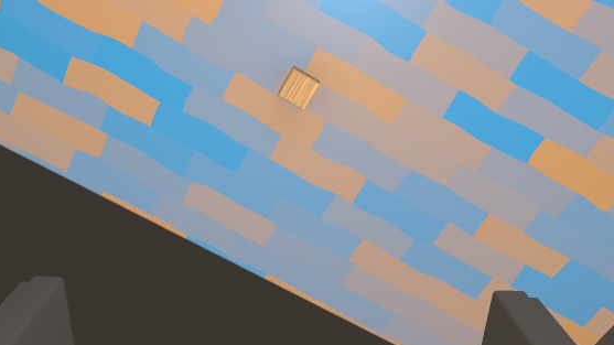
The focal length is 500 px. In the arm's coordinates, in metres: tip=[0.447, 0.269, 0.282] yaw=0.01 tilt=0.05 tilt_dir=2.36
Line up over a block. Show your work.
Block: at (299, 88)
Going straight down, the gripper lands at: (292, 107)
Offset right in the picture ≈ 0.004 m
Offset up in the picture ≈ 0.018 m
Picture right, in the arm's axes = (cos(yaw), sin(yaw)) = (cos(0.01), sin(0.01)) = (1.000, 0.010)
Picture up, in the arm's axes = (-sin(yaw), cos(yaw)) = (-0.010, 1.000)
Move = offset right × picture right + offset up × picture up = 0.004 × (1.000, 0.010) + 0.018 × (-0.010, 1.000) = (0.004, 0.018) m
New position = tip + move = (0.447, 0.269) + (0.004, 0.018) = (0.451, 0.287) m
Length of the move = √(0.004² + 0.018²) = 0.018 m
Lined up before moving (within 0.02 m)? 0.018 < 0.02, so yes
